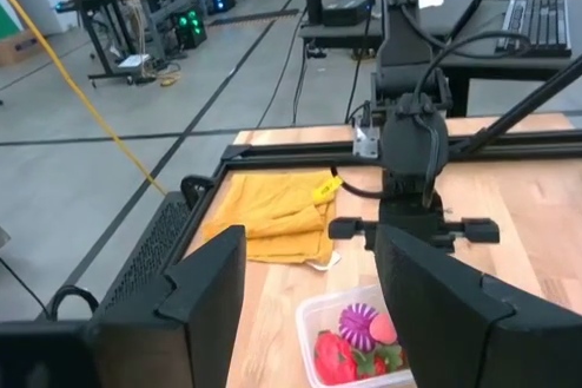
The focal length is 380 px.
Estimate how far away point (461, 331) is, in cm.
6.6
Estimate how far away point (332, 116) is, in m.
2.860
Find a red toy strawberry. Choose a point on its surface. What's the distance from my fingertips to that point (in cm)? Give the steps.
Where the fingertips would meet: pixel (314, 246), depth ~ 11.0 cm
Red toy strawberry: pixel (335, 360), depth ~ 42.3 cm
Ahead = object depth - fingertip depth = 42.3 - 11.0 = 31.3 cm
Right of the fingertips ~ 5.3 cm
Down from the fingertips ~ 18.2 cm
Straight-line distance = sqrt(ahead**2 + right**2 + down**2) = sqrt(31.3**2 + 5.3**2 + 18.2**2) = 36.6 cm
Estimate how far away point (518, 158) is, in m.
0.722
